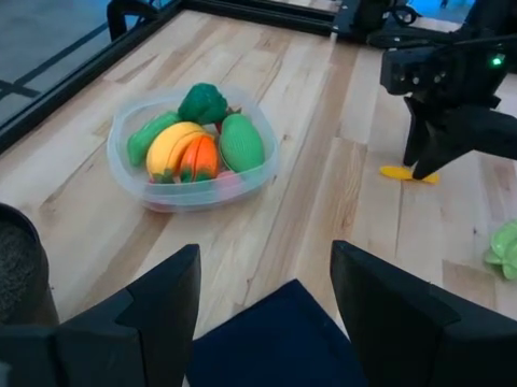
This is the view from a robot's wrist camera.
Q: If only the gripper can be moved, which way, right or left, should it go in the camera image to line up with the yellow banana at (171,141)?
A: left
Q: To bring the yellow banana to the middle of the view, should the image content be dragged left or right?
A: right
